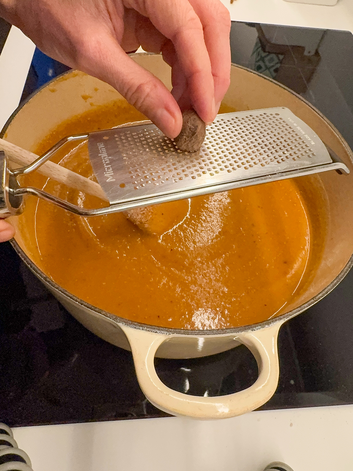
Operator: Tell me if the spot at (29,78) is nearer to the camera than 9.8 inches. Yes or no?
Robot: no
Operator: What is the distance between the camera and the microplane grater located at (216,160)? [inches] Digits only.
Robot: 9.8
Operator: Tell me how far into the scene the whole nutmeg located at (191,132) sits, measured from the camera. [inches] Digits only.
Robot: 9.6
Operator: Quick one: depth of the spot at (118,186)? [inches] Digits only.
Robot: 8.9
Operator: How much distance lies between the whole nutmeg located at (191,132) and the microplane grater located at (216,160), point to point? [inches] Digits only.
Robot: 0.8
